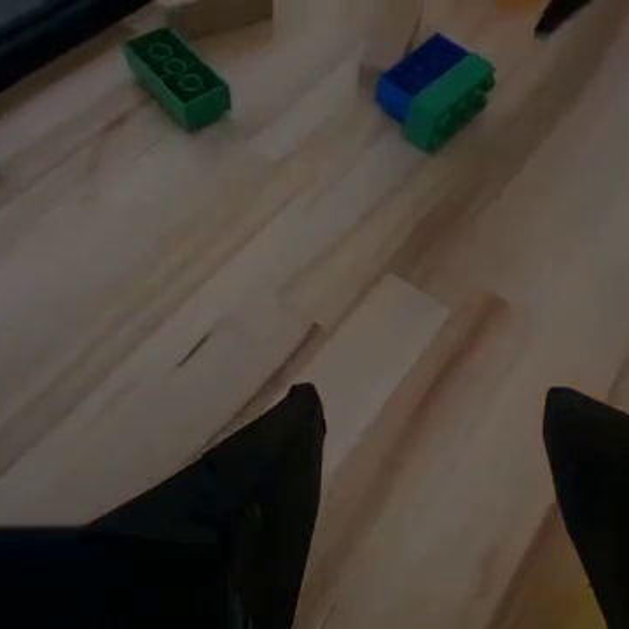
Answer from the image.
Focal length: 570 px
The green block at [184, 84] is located 30.1 cm from the end effector's fingertips.
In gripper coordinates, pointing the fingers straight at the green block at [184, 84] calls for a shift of 13.1 cm left and 7.2 cm up.
